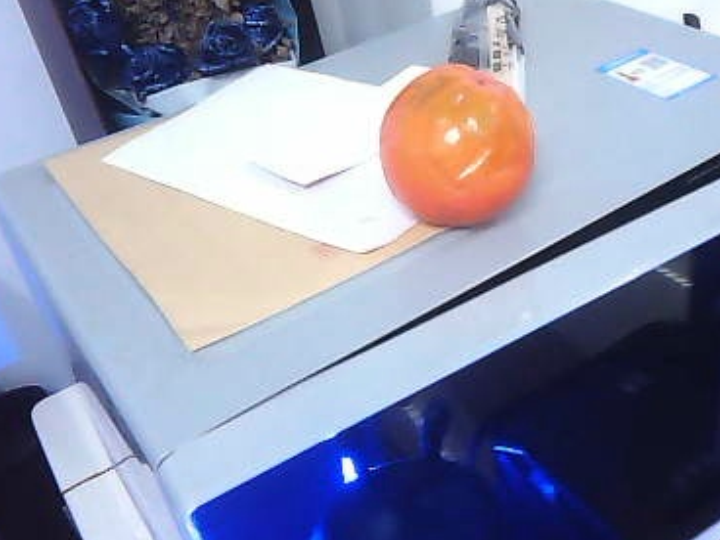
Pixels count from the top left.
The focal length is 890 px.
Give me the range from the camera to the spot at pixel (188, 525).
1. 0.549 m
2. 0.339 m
2
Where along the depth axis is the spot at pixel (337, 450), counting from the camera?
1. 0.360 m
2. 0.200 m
1
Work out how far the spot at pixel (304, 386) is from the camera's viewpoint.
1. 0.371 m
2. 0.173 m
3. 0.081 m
1
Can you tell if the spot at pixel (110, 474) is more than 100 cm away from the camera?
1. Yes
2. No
2
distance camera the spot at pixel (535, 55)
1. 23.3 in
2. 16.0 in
1
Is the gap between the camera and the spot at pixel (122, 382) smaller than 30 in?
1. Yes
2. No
1
